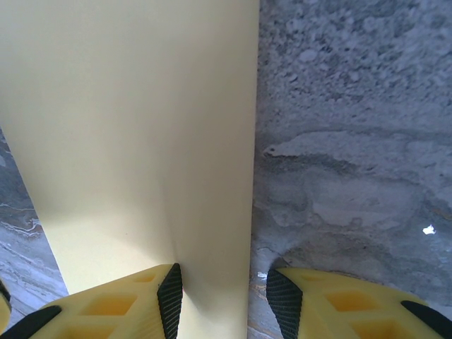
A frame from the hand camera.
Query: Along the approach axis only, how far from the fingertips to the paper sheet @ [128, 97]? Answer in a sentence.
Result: Depth-wise, along the approach, the paper sheet lies in front of the fingers by 0.6 cm.
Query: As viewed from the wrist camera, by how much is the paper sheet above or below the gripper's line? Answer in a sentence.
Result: According to the wrist camera, the paper sheet sits relative to the claw's center line at 5.8 cm up.
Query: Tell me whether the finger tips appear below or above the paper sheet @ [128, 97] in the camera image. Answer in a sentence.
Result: In the camera image, the finger tips are below the paper sheet @ [128, 97].
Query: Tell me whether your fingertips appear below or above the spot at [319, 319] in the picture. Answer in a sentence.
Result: In the picture, the fingertips are above the spot at [319, 319].
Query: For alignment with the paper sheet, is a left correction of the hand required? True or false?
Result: True
